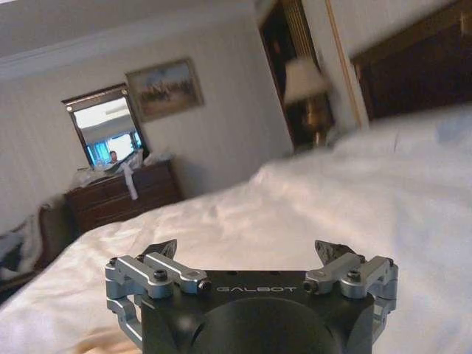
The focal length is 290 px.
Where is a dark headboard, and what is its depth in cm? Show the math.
Position in the image: (413, 69)
Edges: (410, 25), (426, 109)
Apparent size = √((426 − 410)² + (109 − 25)²) = 86 px
Physical size ≈ 46.0 cm
Depth = focal length × physical size ÷ apparent size = 290 × 46.0 ÷ 86 = 155.1 cm
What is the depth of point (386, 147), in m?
1.318
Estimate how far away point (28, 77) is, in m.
3.257
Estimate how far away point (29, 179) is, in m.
3.367
